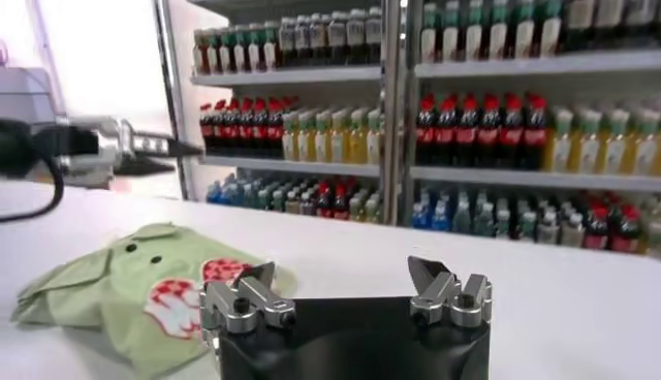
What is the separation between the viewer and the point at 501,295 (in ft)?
1.35

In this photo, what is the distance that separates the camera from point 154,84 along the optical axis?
7.657 feet

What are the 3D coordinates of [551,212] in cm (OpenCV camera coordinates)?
(74.3, 6.2, 116.6)

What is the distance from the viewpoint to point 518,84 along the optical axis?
4.360 ft

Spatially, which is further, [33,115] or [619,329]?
[33,115]

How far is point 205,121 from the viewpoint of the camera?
5.073ft

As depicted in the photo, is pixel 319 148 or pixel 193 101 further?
pixel 193 101

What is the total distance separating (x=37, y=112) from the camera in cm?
284.0

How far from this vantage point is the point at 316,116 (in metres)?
1.36

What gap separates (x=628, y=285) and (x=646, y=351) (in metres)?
0.12

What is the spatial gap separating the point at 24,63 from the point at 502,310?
375.0 centimetres

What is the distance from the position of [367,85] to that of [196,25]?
1.23 meters

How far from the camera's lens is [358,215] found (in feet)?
4.58

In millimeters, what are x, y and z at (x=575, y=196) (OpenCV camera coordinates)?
(890, 10, 1252)

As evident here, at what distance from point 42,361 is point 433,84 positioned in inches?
56.22

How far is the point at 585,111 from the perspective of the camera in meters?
1.08

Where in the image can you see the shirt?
(134, 284)

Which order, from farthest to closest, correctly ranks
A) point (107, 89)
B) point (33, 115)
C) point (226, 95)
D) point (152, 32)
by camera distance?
point (33, 115) > point (107, 89) > point (152, 32) > point (226, 95)
